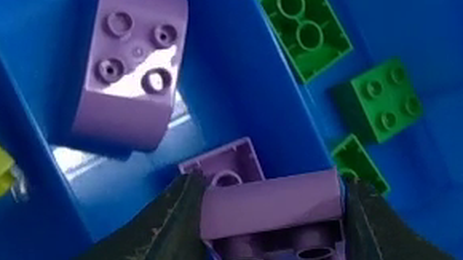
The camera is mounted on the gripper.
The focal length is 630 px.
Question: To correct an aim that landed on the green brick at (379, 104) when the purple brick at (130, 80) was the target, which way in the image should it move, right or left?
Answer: left

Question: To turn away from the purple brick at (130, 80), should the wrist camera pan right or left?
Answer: right

